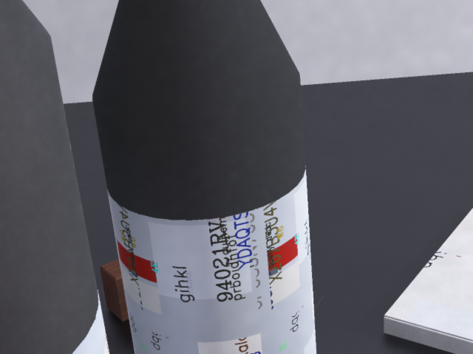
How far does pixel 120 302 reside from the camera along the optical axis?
509mm

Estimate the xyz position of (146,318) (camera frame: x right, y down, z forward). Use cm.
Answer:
(-3.4, 5.4, 33.5)

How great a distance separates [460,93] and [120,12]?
54.8cm

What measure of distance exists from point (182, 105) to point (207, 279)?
0.217ft

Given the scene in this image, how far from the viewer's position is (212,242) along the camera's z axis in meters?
0.308

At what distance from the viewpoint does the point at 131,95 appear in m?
0.294

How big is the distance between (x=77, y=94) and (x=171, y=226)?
1.994 feet

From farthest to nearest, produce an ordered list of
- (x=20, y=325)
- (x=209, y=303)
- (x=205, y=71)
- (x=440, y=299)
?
(x=440, y=299), (x=209, y=303), (x=205, y=71), (x=20, y=325)

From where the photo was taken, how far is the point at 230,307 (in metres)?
0.320

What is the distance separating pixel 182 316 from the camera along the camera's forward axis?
1.062 ft

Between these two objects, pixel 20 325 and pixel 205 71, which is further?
pixel 205 71

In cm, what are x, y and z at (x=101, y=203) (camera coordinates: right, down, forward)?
(-10.0, 2.0, 65.6)

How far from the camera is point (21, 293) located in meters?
0.213

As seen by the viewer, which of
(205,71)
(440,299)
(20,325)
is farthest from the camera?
(440,299)

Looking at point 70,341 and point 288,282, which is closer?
point 70,341

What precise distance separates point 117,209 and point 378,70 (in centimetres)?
59.5

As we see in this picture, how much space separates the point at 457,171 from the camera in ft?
2.145

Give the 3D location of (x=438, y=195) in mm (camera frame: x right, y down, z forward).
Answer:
(142, 13, 622)

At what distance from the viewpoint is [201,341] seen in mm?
327

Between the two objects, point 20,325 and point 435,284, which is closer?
point 20,325

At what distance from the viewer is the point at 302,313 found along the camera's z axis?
344 millimetres

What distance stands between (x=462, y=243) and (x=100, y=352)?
0.339 metres

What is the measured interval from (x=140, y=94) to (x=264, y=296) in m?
0.088
